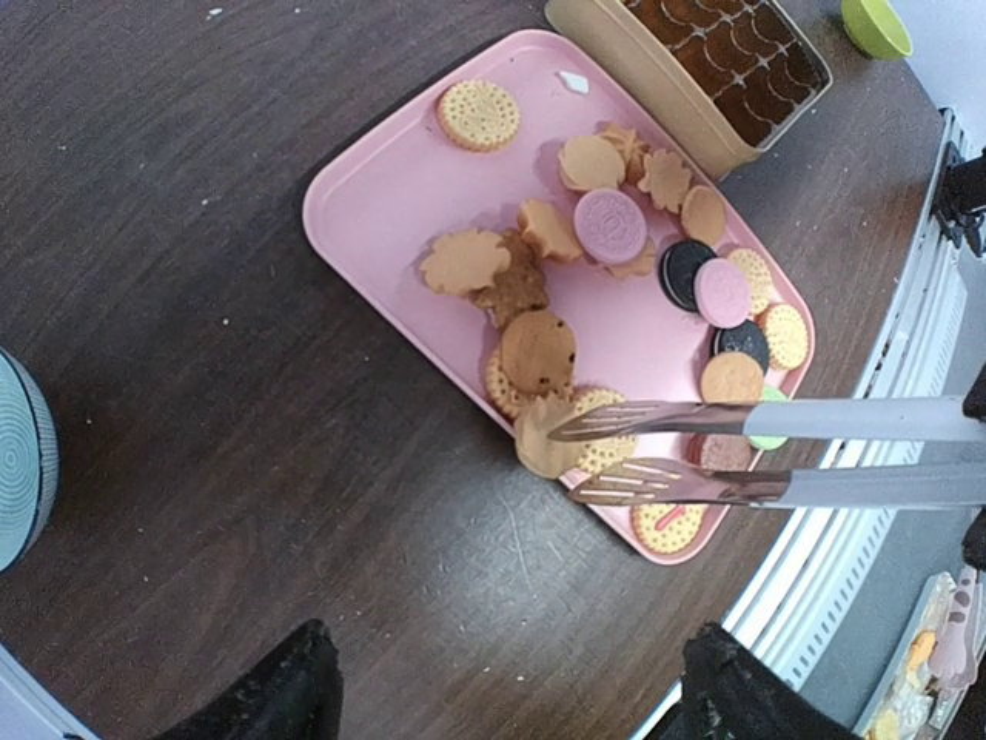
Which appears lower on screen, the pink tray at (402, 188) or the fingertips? The fingertips
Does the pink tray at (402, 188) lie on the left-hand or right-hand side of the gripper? Left
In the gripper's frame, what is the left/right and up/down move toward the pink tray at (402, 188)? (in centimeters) Left 5.9 cm and up 7.5 cm
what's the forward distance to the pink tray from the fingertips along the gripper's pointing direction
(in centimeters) 22.0 cm
